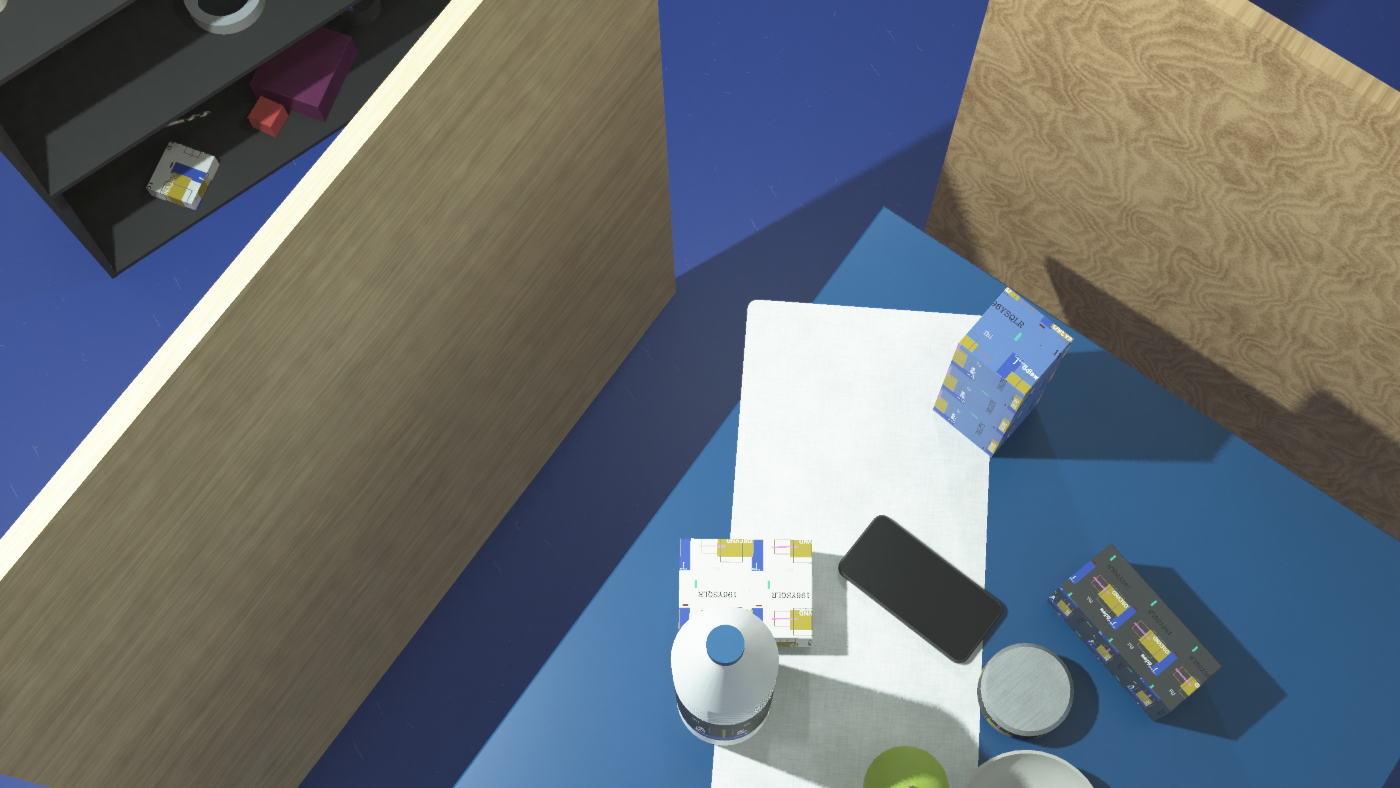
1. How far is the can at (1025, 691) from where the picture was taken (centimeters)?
approximately 174 cm
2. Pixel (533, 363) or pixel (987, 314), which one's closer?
pixel (987, 314)
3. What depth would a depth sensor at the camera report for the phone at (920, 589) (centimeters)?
approximately 180 cm
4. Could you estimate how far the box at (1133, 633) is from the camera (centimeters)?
approximately 172 cm
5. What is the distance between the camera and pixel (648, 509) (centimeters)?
approximately 260 cm
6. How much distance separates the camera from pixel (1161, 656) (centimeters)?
approximately 171 cm
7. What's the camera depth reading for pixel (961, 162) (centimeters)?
approximately 214 cm
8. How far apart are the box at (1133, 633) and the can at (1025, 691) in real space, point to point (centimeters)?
approximately 11 cm
